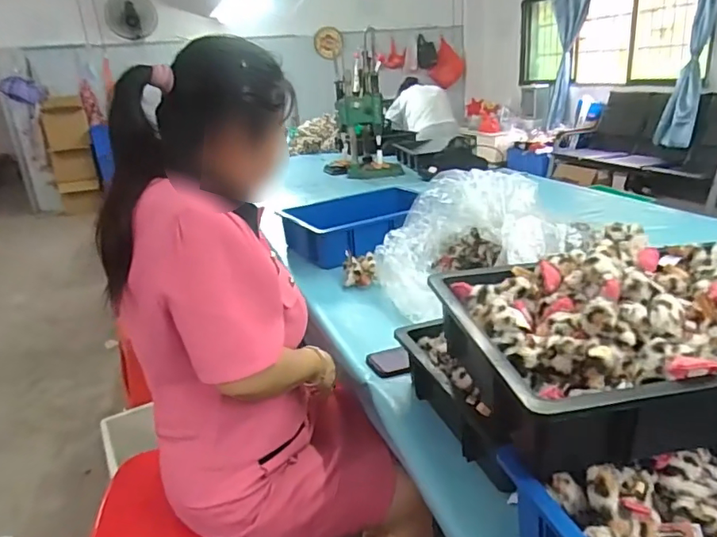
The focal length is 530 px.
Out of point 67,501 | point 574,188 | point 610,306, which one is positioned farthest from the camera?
point 574,188

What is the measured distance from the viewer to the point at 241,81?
75.0 cm

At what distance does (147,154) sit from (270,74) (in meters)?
0.210

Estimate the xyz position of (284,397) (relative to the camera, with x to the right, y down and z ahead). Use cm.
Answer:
(-12.9, 22.5, 92.4)

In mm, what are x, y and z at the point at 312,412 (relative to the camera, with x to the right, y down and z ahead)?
(-86, 273, 1008)

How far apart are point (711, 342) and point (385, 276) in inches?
29.06

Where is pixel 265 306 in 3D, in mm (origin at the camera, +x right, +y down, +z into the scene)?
(-128, 52, 733)

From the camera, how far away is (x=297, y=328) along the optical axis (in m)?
0.878

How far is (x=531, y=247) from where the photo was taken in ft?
3.101

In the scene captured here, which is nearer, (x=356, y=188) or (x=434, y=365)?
(x=434, y=365)

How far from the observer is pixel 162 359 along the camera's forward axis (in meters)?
0.771

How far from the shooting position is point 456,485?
665mm

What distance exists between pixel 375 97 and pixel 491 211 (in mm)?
1536

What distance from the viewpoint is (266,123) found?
79.6cm

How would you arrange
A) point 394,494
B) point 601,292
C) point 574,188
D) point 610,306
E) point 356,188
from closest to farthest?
1. point 610,306
2. point 601,292
3. point 394,494
4. point 574,188
5. point 356,188

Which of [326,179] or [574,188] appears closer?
[574,188]

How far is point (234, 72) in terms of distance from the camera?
0.741 metres

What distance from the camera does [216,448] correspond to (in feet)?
2.756

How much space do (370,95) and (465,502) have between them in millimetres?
2204

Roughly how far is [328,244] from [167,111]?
2.289ft

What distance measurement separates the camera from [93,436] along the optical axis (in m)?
2.102

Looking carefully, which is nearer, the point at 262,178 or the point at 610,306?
the point at 610,306

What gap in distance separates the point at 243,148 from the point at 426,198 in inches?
25.71
